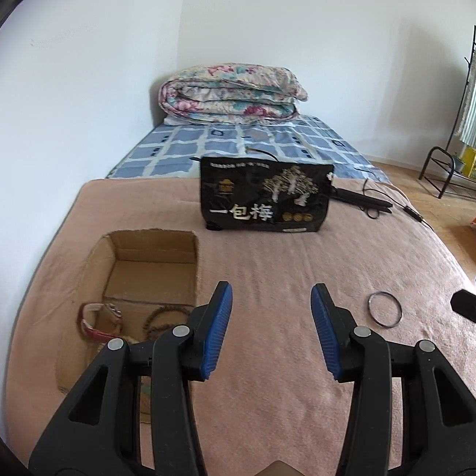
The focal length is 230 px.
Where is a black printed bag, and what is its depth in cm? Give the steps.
Location: (267, 197)
Edges: (200, 193), (330, 196)
Size in the image = sqrt((330 - 200)^2 + (196 - 193)^2) = 130 px
Real size ≈ 23.5 cm
Distance from the camera = focal length * real size / size in the image = 230 * 23.5 / 130 = 41.6 cm
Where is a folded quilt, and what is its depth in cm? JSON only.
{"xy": [232, 93], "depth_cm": 95.3}
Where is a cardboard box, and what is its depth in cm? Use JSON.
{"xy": [152, 241], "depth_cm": 32.1}
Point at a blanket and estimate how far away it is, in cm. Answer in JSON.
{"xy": [269, 264], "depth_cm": 37.9}
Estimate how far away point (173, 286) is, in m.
0.310
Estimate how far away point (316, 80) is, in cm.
134.8
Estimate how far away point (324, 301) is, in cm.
9.6
